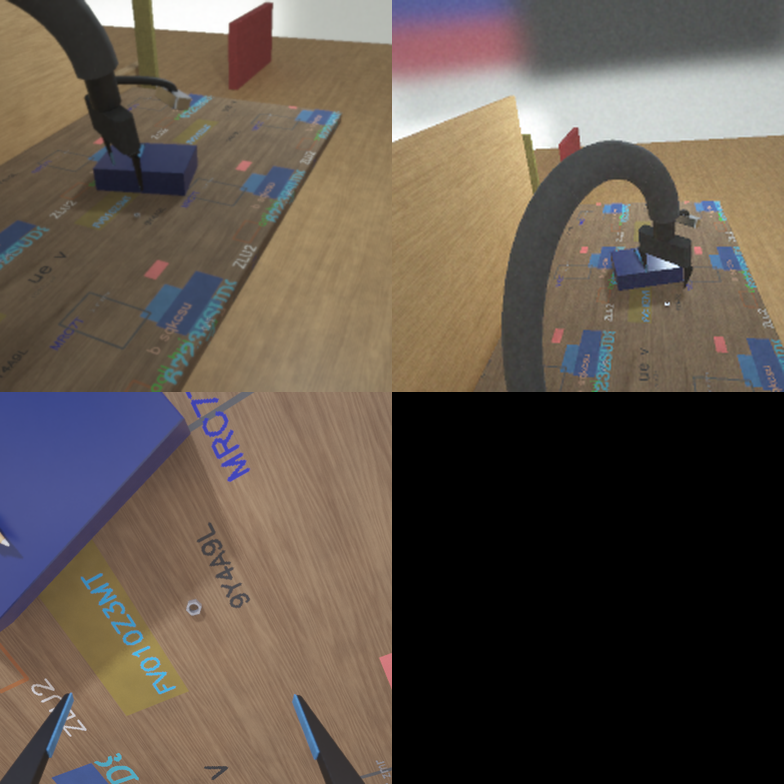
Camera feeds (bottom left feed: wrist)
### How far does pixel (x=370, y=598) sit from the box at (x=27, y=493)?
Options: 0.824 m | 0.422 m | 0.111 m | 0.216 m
0.216 m

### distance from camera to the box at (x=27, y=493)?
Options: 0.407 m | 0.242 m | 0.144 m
0.144 m

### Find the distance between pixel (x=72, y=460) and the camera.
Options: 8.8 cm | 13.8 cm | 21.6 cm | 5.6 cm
13.8 cm

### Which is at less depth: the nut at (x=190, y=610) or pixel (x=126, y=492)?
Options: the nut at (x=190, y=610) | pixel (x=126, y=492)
pixel (x=126, y=492)

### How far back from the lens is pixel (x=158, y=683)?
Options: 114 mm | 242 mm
242 mm

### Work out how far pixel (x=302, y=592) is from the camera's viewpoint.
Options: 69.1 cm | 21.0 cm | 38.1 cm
21.0 cm

